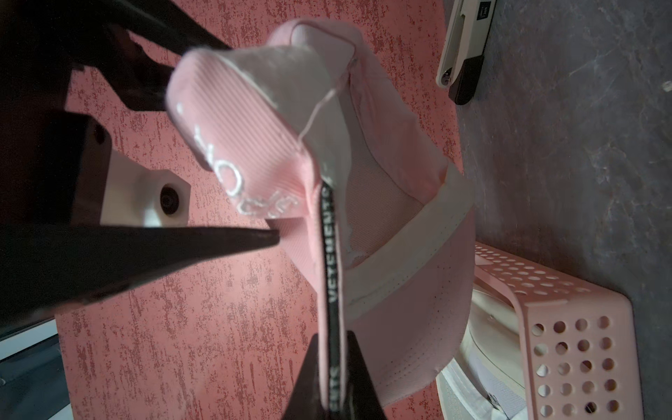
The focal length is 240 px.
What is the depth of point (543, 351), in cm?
17.4
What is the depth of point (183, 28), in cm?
7.4
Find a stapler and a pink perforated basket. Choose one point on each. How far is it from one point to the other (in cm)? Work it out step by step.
Stapler: pixel (460, 64), depth ≈ 32.1 cm
Pink perforated basket: pixel (575, 318), depth ≈ 17.2 cm
Gap across the image ≈ 25.8 cm
Depth gap = 32.1 - 17.2 = 14.9 cm
Total distance = √(gap across the image² + depth gap²) = √(25.8² + 14.9²) = 29.8 cm
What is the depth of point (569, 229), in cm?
21.6
